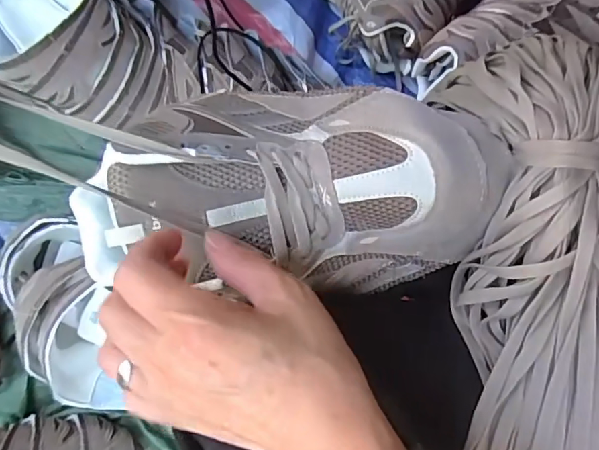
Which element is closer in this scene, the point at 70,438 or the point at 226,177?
the point at 226,177

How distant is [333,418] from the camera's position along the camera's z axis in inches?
7.66

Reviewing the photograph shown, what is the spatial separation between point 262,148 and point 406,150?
84 mm

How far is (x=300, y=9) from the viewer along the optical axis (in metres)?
0.84

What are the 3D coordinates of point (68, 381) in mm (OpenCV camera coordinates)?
(-304, 205, 656)

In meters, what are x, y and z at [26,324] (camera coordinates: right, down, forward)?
(-0.350, 0.127, 0.636)

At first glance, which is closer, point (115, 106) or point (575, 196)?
point (575, 196)

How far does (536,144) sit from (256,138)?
0.541 feet

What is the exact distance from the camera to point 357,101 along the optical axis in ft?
0.99

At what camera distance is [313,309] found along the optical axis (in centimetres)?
21.9

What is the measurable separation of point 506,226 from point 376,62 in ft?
1.89

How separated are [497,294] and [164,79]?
1.798 ft

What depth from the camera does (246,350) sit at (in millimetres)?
196

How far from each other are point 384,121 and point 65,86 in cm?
50.8

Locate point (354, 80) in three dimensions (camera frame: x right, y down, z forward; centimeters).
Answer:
(9.6, -25.1, 84.5)

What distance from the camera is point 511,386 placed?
274 millimetres

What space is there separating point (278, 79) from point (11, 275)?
459 millimetres

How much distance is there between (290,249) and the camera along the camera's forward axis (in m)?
0.29

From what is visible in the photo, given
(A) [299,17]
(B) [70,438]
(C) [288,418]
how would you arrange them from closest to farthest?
(C) [288,418]
(B) [70,438]
(A) [299,17]

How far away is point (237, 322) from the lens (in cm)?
20.0

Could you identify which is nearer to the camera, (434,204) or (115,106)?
(434,204)

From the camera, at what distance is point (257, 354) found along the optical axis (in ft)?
0.65

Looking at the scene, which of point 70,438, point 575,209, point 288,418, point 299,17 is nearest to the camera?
point 288,418
